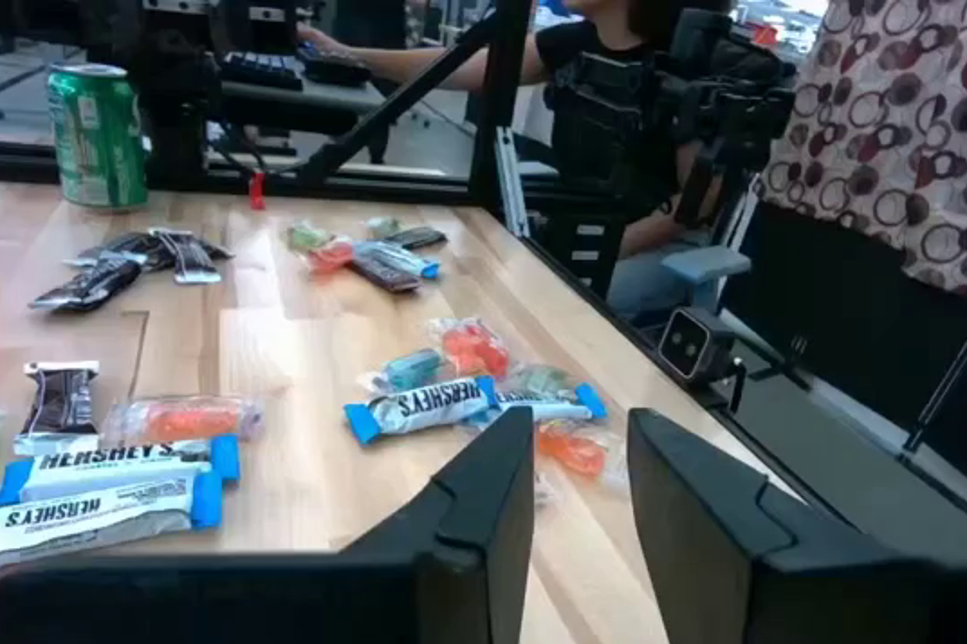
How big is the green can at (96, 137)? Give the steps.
True span ≈ 12.2 cm
Edges: (88, 63), (105, 208)
Span in the image = sqrt((105 - 88)^2 + (208 - 63)^2) = 146 px
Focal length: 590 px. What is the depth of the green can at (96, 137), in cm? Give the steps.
Distance from the camera = focal length * true span / span in the image = 590 * 12.2 / 146 = 49.3 cm
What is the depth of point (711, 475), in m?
0.077
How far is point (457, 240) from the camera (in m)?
0.653
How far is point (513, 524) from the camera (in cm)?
7.2
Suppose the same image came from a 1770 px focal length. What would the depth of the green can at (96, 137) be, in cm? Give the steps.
Distance from the camera = focal length * true span / span in the image = 1770 * 12.2 / 146 = 147.9 cm
